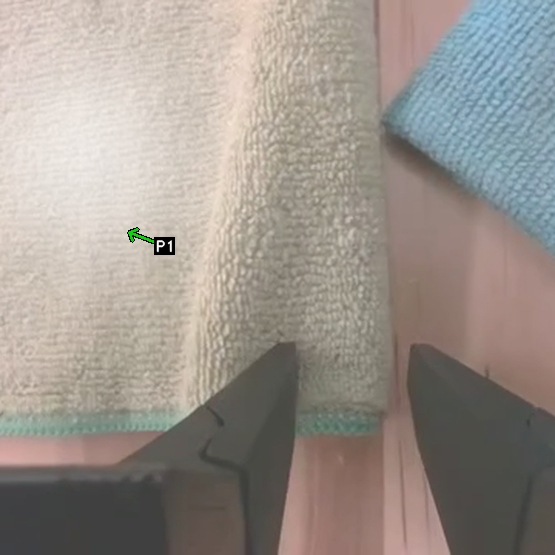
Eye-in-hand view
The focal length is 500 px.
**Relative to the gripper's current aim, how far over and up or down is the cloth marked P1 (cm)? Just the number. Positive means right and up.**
-6.0, +2.3

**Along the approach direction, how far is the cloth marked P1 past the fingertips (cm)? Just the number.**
3.2

